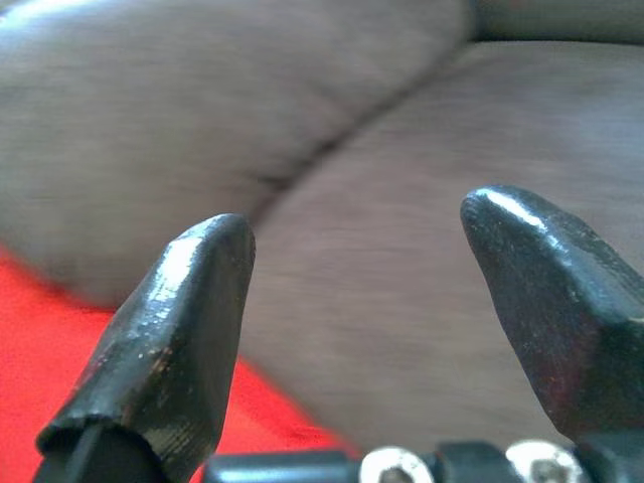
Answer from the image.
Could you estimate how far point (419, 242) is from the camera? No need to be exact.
I'd estimate 0.27 metres.
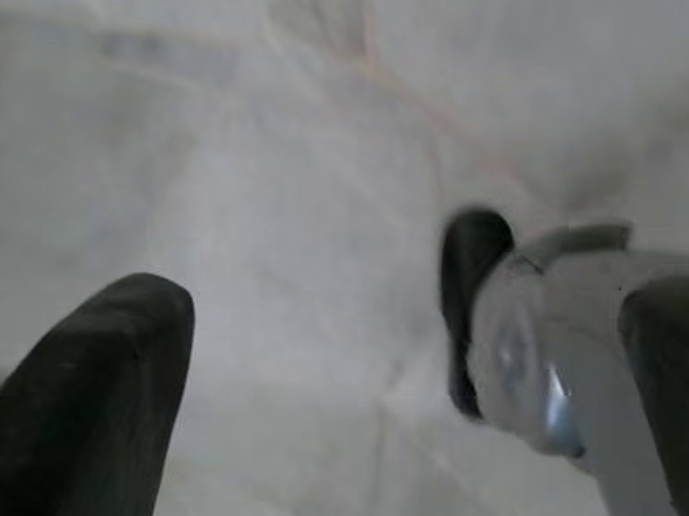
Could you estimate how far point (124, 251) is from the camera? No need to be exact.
I'd estimate 0.64 metres.
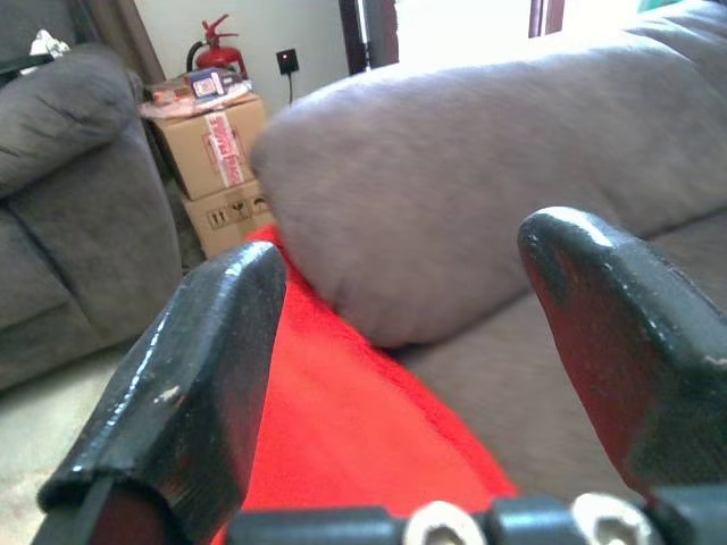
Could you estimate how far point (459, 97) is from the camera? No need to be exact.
I'd estimate 0.39 metres.
